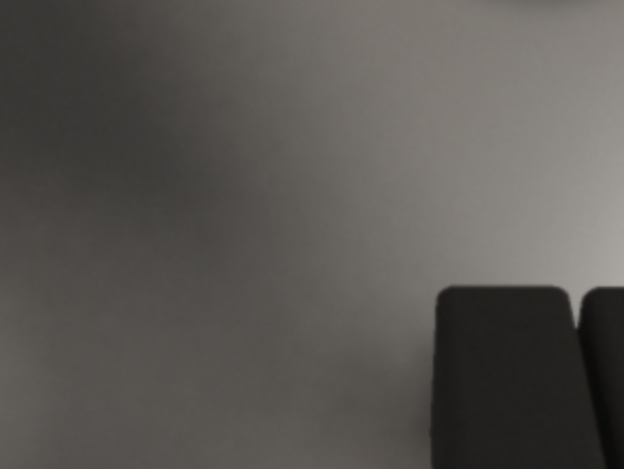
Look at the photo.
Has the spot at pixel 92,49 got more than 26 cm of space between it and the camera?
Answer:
no
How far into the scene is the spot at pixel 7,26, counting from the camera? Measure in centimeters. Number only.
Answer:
14.0
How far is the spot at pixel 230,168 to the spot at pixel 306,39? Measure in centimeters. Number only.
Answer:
2.0
